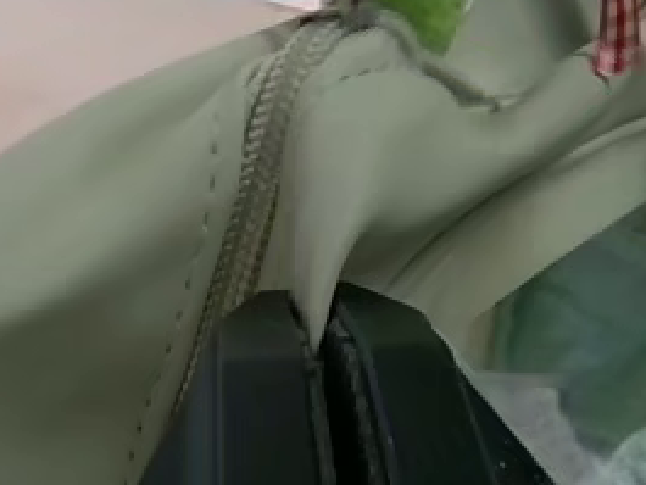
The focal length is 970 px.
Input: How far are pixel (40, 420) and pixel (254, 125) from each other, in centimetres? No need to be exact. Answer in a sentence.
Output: The straight-line distance between pixel (40, 420) and pixel (254, 125) is 4 cm.
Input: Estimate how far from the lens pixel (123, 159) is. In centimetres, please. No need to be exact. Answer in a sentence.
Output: Pixel (123, 159) sits 10 cm from the camera.
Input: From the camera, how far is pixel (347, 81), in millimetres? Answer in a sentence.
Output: Pixel (347, 81) has a depth from the camera of 114 mm.
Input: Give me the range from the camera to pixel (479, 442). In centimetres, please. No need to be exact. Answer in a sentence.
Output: The estimated depth of pixel (479, 442) from the camera is 7 cm.
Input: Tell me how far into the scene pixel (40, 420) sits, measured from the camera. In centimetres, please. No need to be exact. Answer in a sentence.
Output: Pixel (40, 420) has a depth from the camera of 11 cm.
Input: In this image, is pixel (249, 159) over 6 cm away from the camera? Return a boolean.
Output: True
